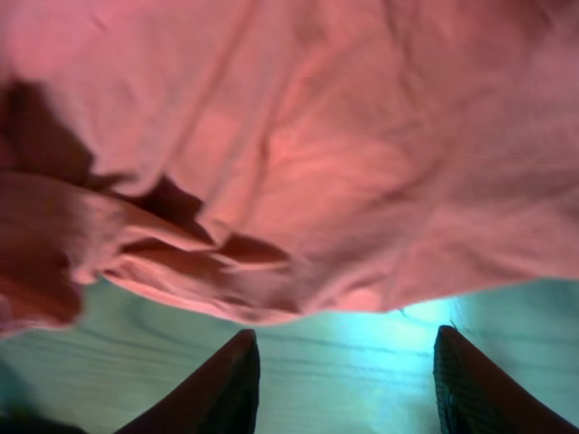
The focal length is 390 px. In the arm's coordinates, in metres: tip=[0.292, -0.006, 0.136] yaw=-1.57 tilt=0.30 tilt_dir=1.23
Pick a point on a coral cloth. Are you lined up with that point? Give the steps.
Coral cloth: pixel (281, 160)
Where the gripper would land: (411, 205)
Gap right in the picture ≈ -0.082 m
Gap up in the picture ≈ 0.017 m
Picture right, in the arm's axes = (cos(yaw), sin(yaw)) = (cos(-1.57), sin(-1.57)) = (0.001, -1.000)
Picture up, in the arm's axes = (-sin(yaw), cos(yaw)) = (1.000, 0.001)
Move = gap right × picture right + gap up × picture up = -0.082 × (0.001, -1.000) + 0.017 × (1.000, 0.001) = (0.017, 0.082) m
Goal = tip + move = (0.292, -0.006) + (0.017, 0.082) = (0.309, 0.076) m
Length of the move = √(0.017² + 0.082²) = 0.084 m
Lined up (within 0.02 m)? 0.084 ≥ 0.02, so no
